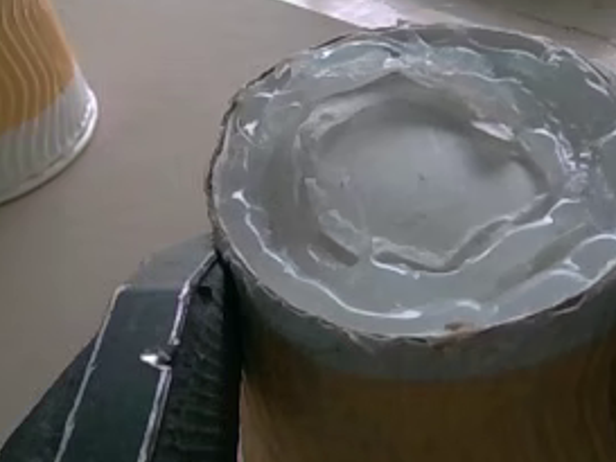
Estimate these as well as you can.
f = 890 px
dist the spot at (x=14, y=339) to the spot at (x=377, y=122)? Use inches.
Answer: 4.5
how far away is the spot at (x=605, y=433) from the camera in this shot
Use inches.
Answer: 3.5
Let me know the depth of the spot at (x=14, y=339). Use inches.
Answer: 7.3
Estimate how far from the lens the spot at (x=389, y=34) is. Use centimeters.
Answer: 10.7
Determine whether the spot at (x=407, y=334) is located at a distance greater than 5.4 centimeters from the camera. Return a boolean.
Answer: True
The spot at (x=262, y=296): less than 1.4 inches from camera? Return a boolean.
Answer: False
